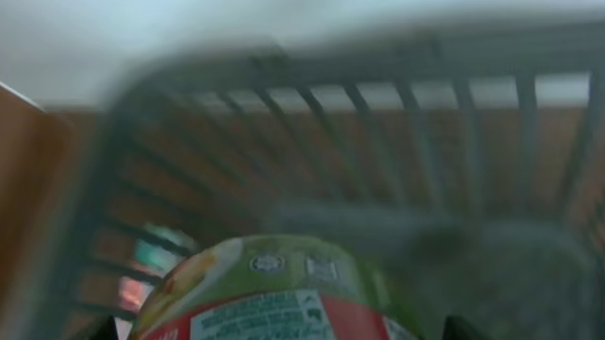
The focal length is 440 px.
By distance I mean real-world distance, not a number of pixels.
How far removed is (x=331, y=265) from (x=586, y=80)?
0.240 m

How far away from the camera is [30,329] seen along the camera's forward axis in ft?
1.020

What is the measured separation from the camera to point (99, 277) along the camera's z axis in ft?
1.197

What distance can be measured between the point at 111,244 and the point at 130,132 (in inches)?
3.90

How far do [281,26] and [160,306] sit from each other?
447 mm

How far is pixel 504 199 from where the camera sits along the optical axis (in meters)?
0.431

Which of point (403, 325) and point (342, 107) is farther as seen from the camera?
point (342, 107)

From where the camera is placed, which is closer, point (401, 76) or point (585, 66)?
point (585, 66)

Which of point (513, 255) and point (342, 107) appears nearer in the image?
point (342, 107)

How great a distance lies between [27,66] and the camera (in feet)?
2.478

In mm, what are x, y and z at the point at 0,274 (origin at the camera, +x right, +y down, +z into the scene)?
(-531, 184, 741)

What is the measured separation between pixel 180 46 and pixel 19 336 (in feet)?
1.284

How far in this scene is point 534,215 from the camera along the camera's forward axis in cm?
42.7

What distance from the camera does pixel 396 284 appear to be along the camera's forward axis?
45.8 cm

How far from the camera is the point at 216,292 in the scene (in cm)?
7.6

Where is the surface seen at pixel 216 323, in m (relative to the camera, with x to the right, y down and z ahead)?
(-0.014, 0.025, 0.070)

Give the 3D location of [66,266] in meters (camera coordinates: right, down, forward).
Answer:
(-0.189, 0.078, 0.342)

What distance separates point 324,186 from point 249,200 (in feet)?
0.289

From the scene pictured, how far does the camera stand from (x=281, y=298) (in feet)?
0.237

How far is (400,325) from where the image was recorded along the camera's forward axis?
0.077 meters

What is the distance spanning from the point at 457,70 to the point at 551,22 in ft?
0.185

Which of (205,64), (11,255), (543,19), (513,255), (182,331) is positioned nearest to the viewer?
(182,331)

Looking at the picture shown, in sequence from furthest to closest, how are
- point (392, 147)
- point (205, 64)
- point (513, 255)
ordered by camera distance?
point (513, 255), point (392, 147), point (205, 64)
